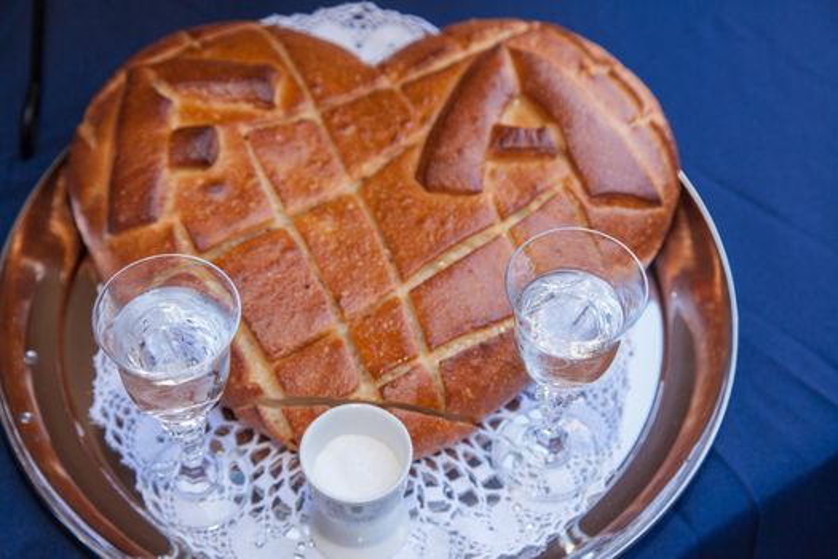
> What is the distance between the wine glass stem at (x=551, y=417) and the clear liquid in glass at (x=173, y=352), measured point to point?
17.8 cm
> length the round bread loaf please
29.9 cm
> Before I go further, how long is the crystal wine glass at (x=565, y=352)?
12.5 cm
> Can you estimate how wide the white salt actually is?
3.8 cm
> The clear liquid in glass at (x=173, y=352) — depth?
66.3 cm
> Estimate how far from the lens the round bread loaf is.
72.5 cm
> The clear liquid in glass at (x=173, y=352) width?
4.7 cm
